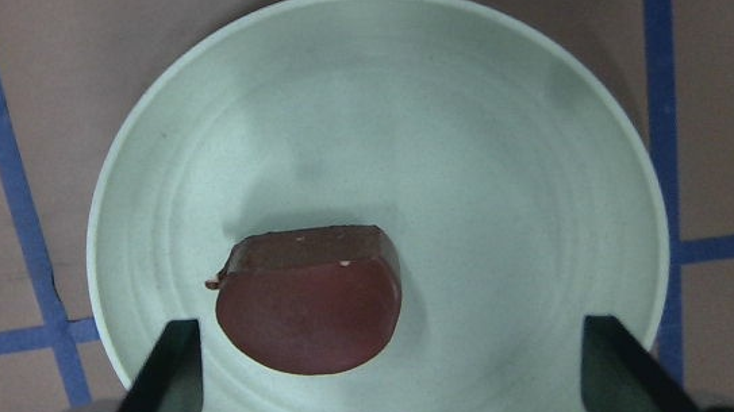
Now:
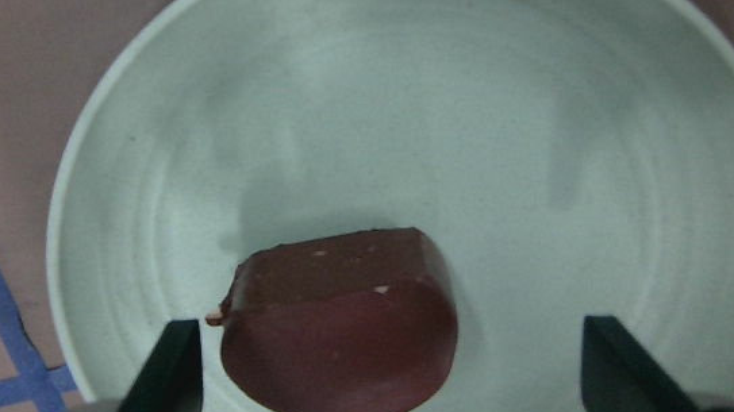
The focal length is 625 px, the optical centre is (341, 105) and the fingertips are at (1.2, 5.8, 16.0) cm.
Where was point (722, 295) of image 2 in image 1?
[617, 305]
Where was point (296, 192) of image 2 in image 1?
[286, 191]
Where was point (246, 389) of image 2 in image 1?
[233, 337]
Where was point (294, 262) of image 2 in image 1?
[278, 244]
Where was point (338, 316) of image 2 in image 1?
[310, 281]
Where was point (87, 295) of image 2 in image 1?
[113, 256]
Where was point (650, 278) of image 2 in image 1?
[562, 288]
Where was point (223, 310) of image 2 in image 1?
[220, 276]
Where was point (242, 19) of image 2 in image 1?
[258, 53]
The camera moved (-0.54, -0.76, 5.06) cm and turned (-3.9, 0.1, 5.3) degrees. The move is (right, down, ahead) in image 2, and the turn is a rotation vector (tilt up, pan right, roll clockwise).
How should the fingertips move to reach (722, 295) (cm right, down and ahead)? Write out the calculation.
Match in image 1: (617, 305)
Lens distortion: small
Corrected for the turn = (617, 305) rotated by (3.9, -0.1, -5.3) degrees = (626, 233)
Shift in x = 626 − 722 = -96 px
Pixels from centre = 626 − 341 = 285 px
Depth = (focal length × move right − pixels from centre × move ahead) / shift = (625 × (-0.54) − 285 × 5.06) / (-96) = (-337.5 − 1442.1) / (-96) = -1779.6 / (-96) = 18.5 cm
Right of the camera = (x − centre x) × depth / focal length = (722 − 341) × 18.5 / 625 = 11.3 cm
Down from the camera = (y − centre y) × depth / focal length = (295 − 105) × 18.5 / 625 = 5.6 cm
Offset = (right, down, depth) − fingertips = (11.3, 5.6, 18.5) − (1.2, 5.8, 16.0) = (10.1, -0.2, 2.5) cm
Is that point where the fingertips would close? no
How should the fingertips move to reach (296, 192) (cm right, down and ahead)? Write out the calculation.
Match in image 1: (286, 191)
Lens distortion: small
Corrected for the turn = (286, 191) rotated by (3.9, -0.1, -5.3) degrees = (291, 153)
Shift in y = 153 − 192 = -39 px
Pixels from centre = 153 − 105 = 48 px
Depth = (focal length × move down − pixels from centre × move ahead) / shift = (625 × (-0.76) − 48 × 5.06) / (-39) = (-475 − 242.88) / (-39) = -717.88 / (-39) = 18.4 cm
Right of the camera = (x − centre x) × depth / focal length = (296 − 341) × 18.4 / 625 = -1.3 cm
Down from the camera = (y − centre y) × depth / focal length = (192 − 105) × 18.4 / 625 = 2.6 cm
Offset = (right, down, depth) − fingertips = (-1.3, 2.6, 18.4) − (1.2, 5.8, 16.0) = (-2.5, -3.2, 2.4) cm
Is that point where the fingertips would close? no
